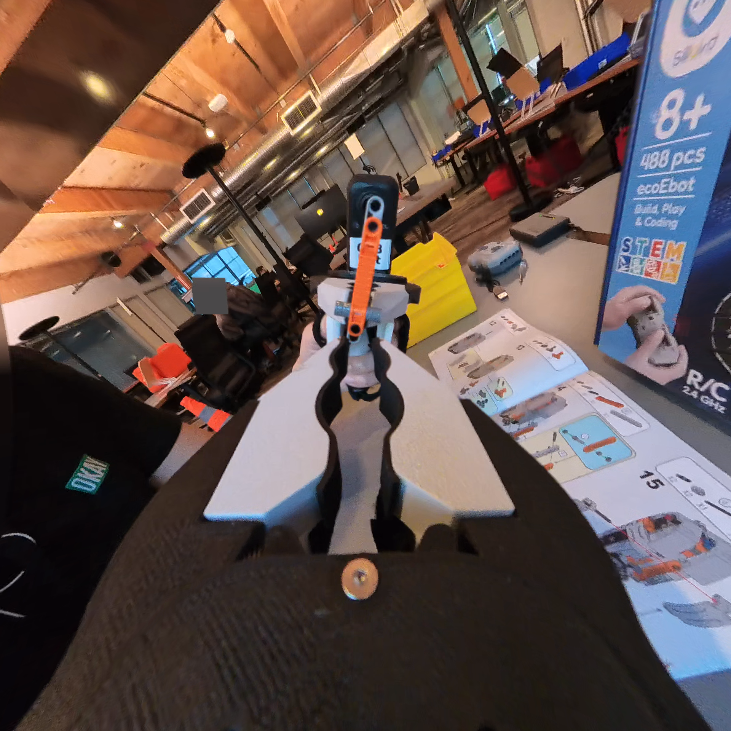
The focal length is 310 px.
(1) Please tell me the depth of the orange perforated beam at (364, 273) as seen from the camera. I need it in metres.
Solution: Close to 0.142 m.
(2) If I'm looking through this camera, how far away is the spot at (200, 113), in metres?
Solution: I'd say 4.527 m.
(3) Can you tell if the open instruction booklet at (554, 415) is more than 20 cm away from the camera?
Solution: Yes
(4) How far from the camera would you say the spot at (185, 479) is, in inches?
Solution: Roughly 2.8 in from the viewpoint.
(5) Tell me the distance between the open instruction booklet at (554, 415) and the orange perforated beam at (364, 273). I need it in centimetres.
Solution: Roughly 20.6 cm.
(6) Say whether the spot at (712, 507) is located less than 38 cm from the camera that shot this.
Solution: Yes
